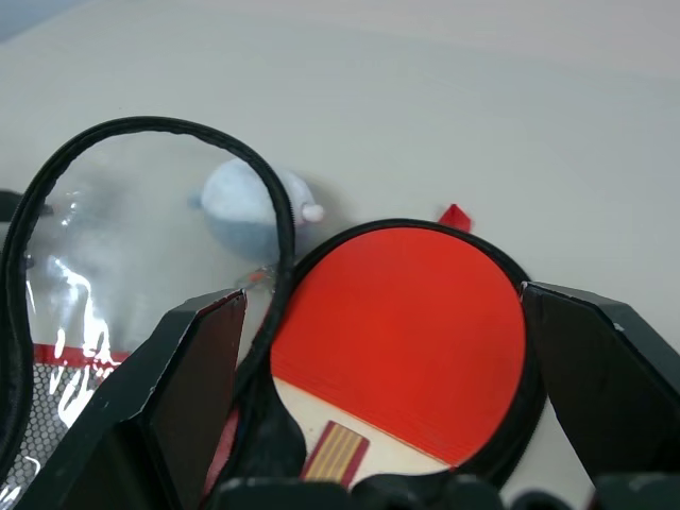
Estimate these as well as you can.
How far is the point at (243, 370) to the point at (95, 237)? [centimetres] A rough figure will do.
=> 18 centimeters.
how far is the point at (169, 335) from the point at (324, 255) in real life
[centimetres] A rough figure will do.
=> 24 centimeters.
In this picture, how far from the camera is the point at (295, 485)? [centimetres] A rough figure will do.
=> 5 centimeters.
Estimate how far the point at (295, 485) lies from the point at (486, 261) in the physical scene. [centimetres] A rough figure will do.
=> 27 centimeters.
Along the viewing direction, how far away is the point at (95, 237)? [centimetres] A rough figure will do.
=> 34 centimeters.
Which of the point at (37, 181) and the point at (169, 335) is at the front, depth-wise?
=> The point at (169, 335).
What depth would a depth sensor at the camera report for the point at (486, 261)? [centimetres] A rough figure will do.
=> 29 centimeters.
I need to know: is the point at (324, 255) over 40 centimeters from the camera?
=> No.
